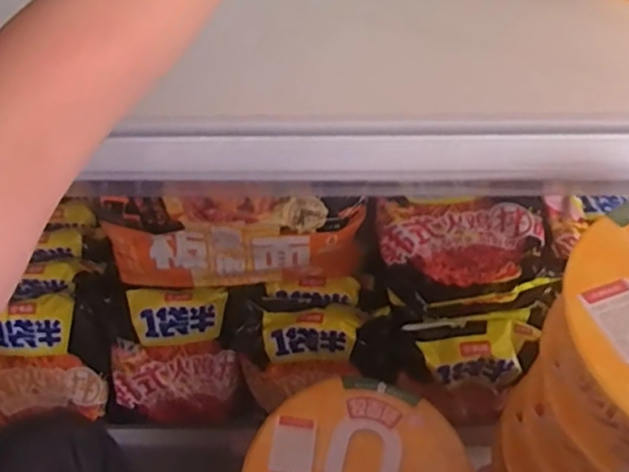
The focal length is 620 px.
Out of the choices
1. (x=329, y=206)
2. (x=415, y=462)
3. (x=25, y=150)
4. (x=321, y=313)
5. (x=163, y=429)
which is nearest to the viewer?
(x=25, y=150)

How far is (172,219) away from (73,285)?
0.561 ft

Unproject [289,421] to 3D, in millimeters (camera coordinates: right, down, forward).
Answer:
(-19, 141, 469)

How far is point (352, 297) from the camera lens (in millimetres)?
620

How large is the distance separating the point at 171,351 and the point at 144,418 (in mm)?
88

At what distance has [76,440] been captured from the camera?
520 mm

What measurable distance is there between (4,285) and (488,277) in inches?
14.82

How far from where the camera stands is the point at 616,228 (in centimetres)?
34.0

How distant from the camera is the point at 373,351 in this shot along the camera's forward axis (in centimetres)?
59.1

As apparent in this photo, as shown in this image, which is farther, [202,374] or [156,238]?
[202,374]

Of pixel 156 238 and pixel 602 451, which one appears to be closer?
pixel 602 451

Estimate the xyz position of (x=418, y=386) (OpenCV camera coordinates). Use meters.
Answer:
(0.098, 0.143, 0.586)

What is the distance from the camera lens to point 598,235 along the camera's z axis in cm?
33.8

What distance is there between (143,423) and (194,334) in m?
0.12

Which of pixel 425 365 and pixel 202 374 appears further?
pixel 202 374

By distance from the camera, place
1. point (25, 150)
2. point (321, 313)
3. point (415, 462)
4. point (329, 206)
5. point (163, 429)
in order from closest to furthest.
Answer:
point (25, 150) → point (415, 462) → point (329, 206) → point (321, 313) → point (163, 429)

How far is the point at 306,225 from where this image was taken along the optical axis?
0.55 m

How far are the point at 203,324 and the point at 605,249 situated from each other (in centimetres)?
40.7

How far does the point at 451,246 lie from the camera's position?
54.4 cm

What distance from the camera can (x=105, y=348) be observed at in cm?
61.9

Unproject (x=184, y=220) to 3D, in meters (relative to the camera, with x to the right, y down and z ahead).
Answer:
(-0.113, -0.014, 0.542)

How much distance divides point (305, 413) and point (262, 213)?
171 mm

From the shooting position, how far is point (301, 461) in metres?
0.45
